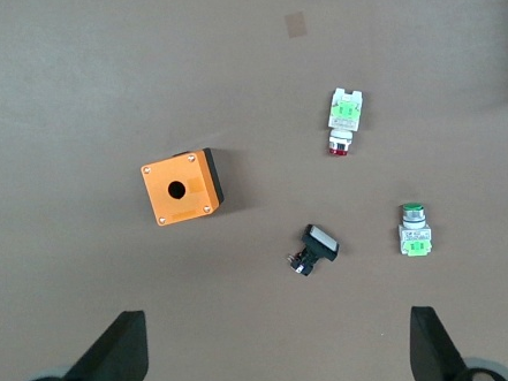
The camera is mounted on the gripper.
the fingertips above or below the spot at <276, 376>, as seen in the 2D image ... Above.
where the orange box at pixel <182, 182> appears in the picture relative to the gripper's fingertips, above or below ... Above.
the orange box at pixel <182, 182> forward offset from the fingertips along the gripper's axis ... 368 millimeters.
